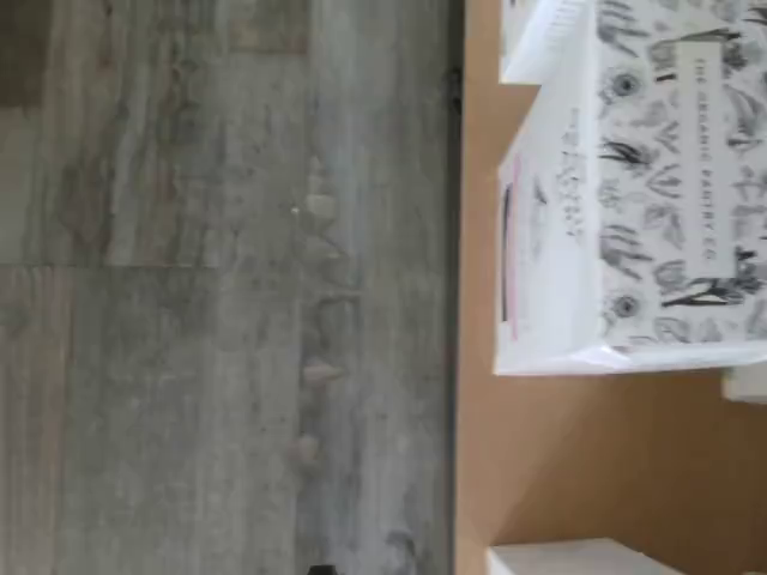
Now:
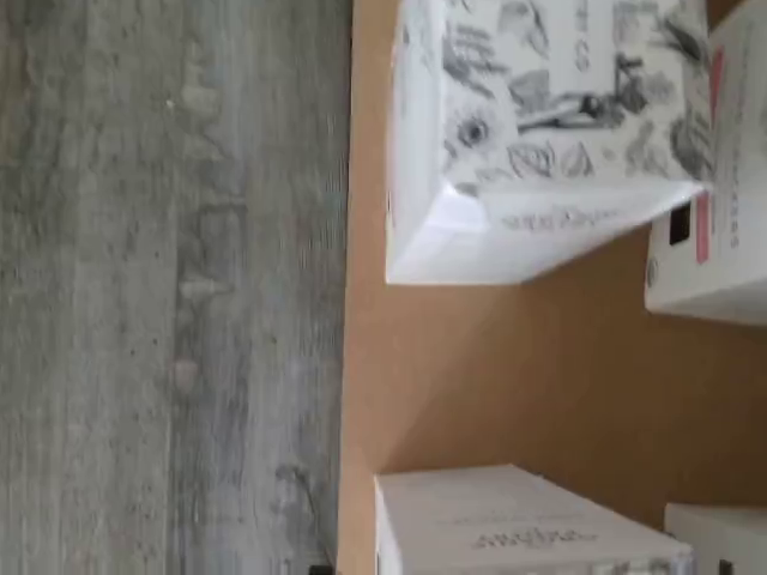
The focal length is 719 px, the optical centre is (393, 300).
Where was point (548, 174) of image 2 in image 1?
[685, 340]
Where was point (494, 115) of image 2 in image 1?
[642, 294]
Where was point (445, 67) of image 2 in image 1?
[601, 257]
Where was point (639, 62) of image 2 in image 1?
[753, 254]
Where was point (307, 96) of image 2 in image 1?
[412, 202]
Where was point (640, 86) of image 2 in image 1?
[755, 273]
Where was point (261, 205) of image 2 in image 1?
[373, 298]
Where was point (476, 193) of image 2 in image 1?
[627, 351]
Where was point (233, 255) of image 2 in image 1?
[348, 343]
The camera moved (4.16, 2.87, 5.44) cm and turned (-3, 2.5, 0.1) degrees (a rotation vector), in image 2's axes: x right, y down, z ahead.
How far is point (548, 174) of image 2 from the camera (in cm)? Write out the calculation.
Same point in image 1: (685, 340)
Lens distortion: small
Without the rotation = (685, 340) rotated by (3, -2.5, -0.1) degrees = (649, 301)
Disparity in y = 301 - 174 = 127 px
Pixels from centre = 301 - 300 = 1 px
Depth = (focal length * move down - pixels from centre * move ahead) / disparity = (719 * 2.87 - 1 * 5.44) / 127 = (2063.53 - 5.44) / 127 = 2058.09 / 127 = 16.2 cm
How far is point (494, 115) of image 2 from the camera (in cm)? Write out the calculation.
Same point in image 1: (642, 294)
Lens distortion: small
Without the rotation = (642, 294) rotated by (3, -2.5, -0.1) degrees = (608, 256)
Disparity in y = 256 - 115 = 141 px
Pixels from centre = 256 - 300 = -44 px
Depth = (focal length * move down - pixels from centre * move ahead) / disparity = (719 * 2.87 - (-44) * 5.44) / 141 = (2063.53 - (-239.36)) / 141 = 2302.89 / 141 = 16.3 cm
